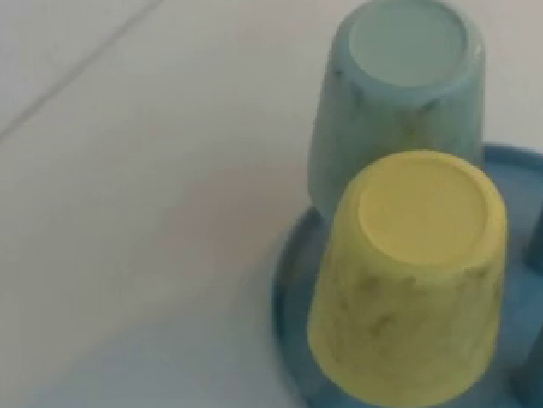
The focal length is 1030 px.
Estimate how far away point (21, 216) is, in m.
0.541
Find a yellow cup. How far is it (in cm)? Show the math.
Location: (405, 318)
Edges: (385, 407), (440, 152)
Apparent size = √((440 - 385)² + (407 - 152)²) = 261 px
Physical size ≈ 10.2 cm
Depth = focal length × physical size / apparent size = 1030 × 10.2 / 261 = 40.3 cm
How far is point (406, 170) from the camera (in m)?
0.374
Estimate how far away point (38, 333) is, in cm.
51.1
